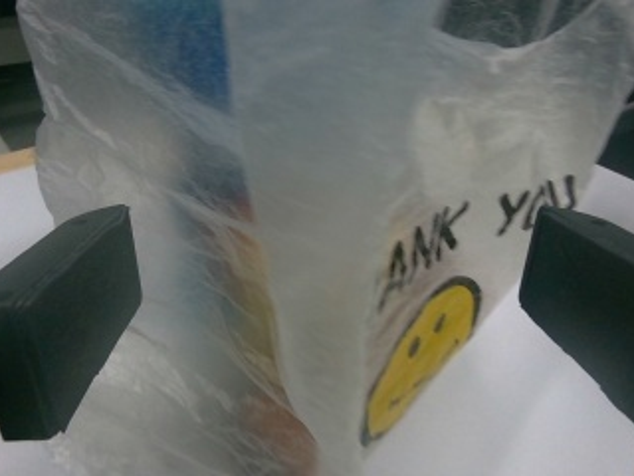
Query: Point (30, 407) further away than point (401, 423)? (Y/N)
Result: N
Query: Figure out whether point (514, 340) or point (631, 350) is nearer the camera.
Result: Point (631, 350)
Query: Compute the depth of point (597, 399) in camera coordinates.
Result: 12.5 inches
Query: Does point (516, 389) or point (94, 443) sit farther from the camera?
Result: Point (516, 389)
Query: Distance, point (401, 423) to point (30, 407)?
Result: 9.8 inches
